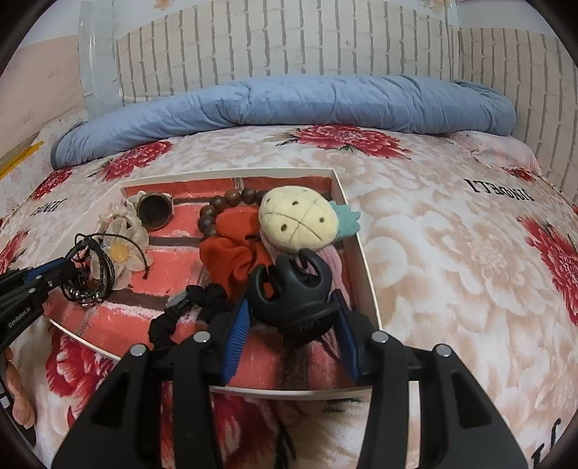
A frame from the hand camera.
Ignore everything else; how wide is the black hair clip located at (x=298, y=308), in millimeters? 45 millimeters.
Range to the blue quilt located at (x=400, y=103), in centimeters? 50.8 centimeters.
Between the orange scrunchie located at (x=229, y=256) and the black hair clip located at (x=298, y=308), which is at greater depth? The orange scrunchie.
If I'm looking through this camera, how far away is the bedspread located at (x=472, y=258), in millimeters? 175 millimeters.
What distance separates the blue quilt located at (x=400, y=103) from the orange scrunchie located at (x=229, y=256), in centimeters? 65.5 centimeters.
